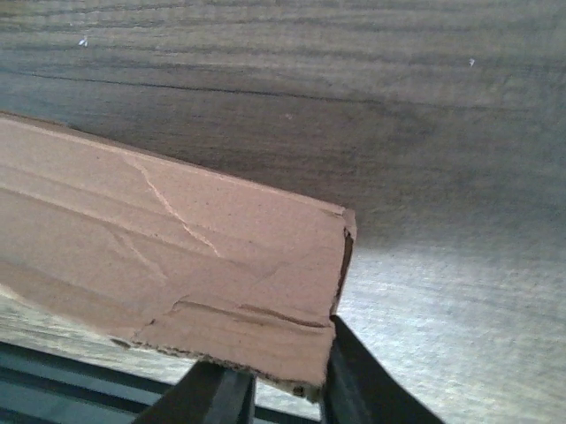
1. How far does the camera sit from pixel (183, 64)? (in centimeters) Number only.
19.2
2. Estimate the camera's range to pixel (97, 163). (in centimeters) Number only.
10.1
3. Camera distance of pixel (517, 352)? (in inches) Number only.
6.6
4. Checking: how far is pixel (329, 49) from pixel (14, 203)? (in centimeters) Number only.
15.1
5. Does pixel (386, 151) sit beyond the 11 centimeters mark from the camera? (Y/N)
Y
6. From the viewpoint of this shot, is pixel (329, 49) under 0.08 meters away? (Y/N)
N
